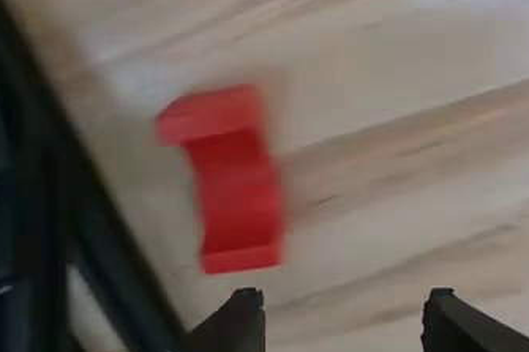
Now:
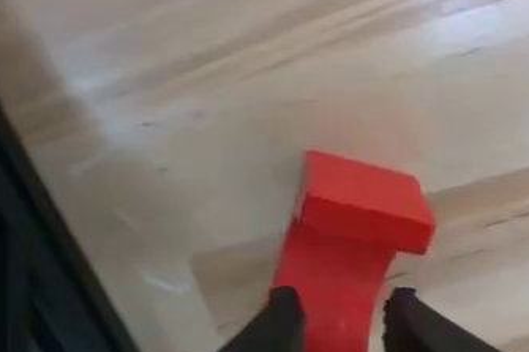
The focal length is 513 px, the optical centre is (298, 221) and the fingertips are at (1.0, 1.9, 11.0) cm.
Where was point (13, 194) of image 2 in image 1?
[59, 137]
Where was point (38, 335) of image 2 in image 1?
[80, 242]
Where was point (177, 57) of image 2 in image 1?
[165, 35]
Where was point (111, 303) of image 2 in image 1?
[126, 221]
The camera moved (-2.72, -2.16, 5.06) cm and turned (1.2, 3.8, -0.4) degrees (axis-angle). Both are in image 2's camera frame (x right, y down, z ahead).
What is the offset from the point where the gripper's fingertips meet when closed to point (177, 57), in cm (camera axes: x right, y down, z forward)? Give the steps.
In image 1: (165, 35)
Lens distortion: small
With the camera's turn undone = (165, 35) rotated by (-1.2, -3.8, 0.4) degrees = (130, 43)
Parallax in x = 130 − 177 = -47 px
Pixels from centre = 130 − 298 = -168 px
Depth = (focal length × move right − pixels from centre × move ahead) ÷ parallax = (513 × (-2.72) − (-168) × 5.06) ÷ (-47) = (-1395.36 − (-850.08)) ÷ (-47) = -545.28 ÷ (-47) = 11.6 cm
Right of the camera = (x − centre x) × depth ÷ focal length = (177 − 298) × 11.6 ÷ 513 = -2.7 cm
Down from the camera = (y − centre y) × depth ÷ focal length = (57 − 221) × 11.6 ÷ 513 = -3.7 cm
Offset = (right, down, depth) − fingertips = (-2.7, -3.7, 11.6) − (1.0, 1.9, 11.0) = (-3.7, -5.6, 0.6) cm
Between the fingers? no
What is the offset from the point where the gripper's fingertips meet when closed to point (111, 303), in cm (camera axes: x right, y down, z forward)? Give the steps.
In image 1: (126, 221)
Lens distortion: small
With the camera's turn undone = (126, 221) rotated by (-1.2, -3.8, 0.4) degrees = (87, 231)
Parallax in y = 231 − 303 = -72 px
Pixels from centre = 231 − 221 = 10 px
Depth = (focal length × move down − pixels from centre × move ahead) ÷ parallax = (513 × (-2.16) − 10 × 5.06) ÷ (-72) = (-1108.08 − 50.6) ÷ (-72) = -1158.68 ÷ (-72) = 16.1 cm
Right of the camera = (x − centre x) × depth ÷ focal length = (111 − 298) × 16.1 ÷ 513 = -5.9 cm
Down from the camera = (y − centre y) × depth ÷ focal length = (303 − 221) × 16.1 ÷ 513 = 2.6 cm
Offset = (right, down, depth) − fingertips = (-5.9, 2.6, 16.1) − (1.0, 1.9, 11.0) = (-6.9, 0.7, 5.1) cm
Between the fingers? no
